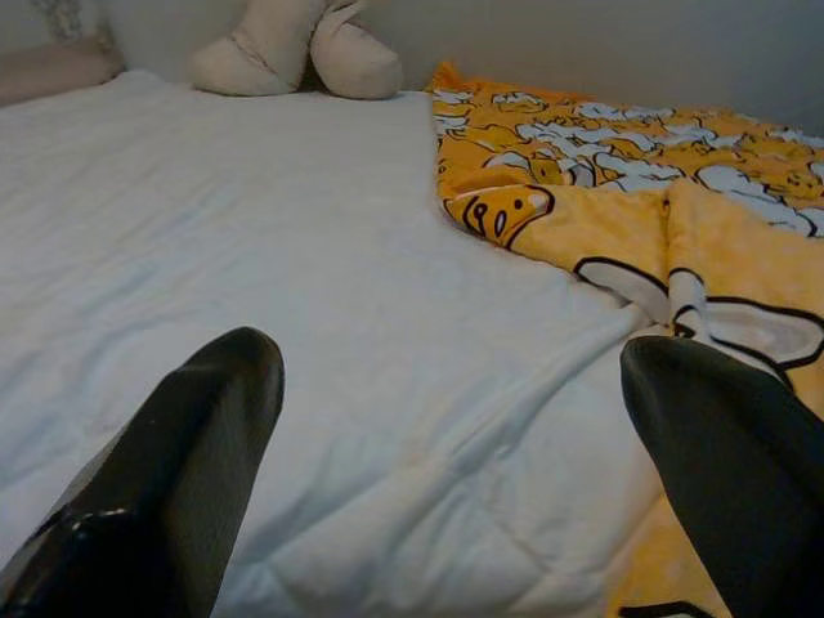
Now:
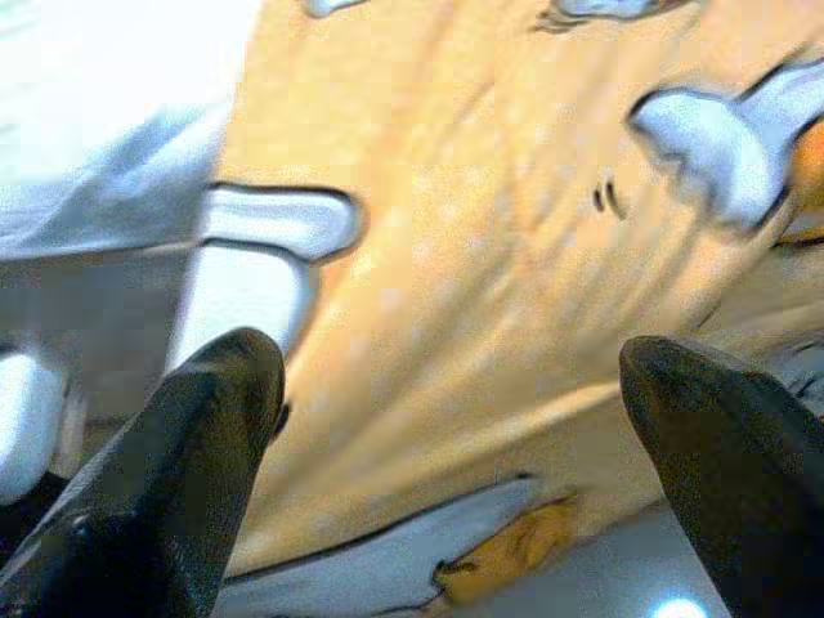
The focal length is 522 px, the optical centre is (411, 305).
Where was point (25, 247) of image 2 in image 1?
out of view
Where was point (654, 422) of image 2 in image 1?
on the gripper
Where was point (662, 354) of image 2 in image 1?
on the gripper
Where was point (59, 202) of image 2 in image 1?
out of view
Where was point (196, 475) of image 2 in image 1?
on the gripper
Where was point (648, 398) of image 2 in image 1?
on the gripper
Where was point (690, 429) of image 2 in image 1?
on the gripper
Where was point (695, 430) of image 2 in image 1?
on the gripper
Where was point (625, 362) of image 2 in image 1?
on the gripper
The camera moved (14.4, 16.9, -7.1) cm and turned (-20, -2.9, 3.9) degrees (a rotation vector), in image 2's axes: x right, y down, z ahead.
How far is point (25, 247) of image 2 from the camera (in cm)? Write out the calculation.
Same point in image 1: out of view, so can't triangulate
Depth ≈ 42.2 cm
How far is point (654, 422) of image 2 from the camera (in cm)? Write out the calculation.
Same point in image 1: it moves with the camera, so can't triangulate
Depth ≈ 9.3 cm
